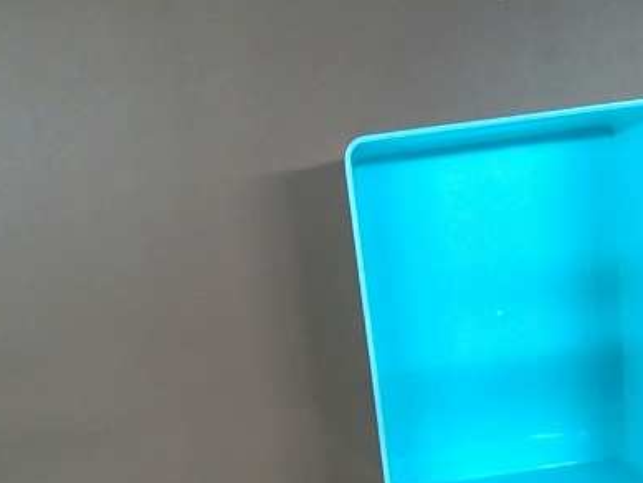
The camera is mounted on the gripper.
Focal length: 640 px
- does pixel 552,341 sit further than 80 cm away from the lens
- no
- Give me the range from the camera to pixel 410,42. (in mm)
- approximately 532 mm
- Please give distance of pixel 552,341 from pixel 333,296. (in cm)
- approximately 19.8 cm
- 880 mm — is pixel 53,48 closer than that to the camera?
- yes
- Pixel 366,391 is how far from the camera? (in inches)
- approximately 21.8 in
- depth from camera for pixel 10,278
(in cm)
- approximately 54.1 cm
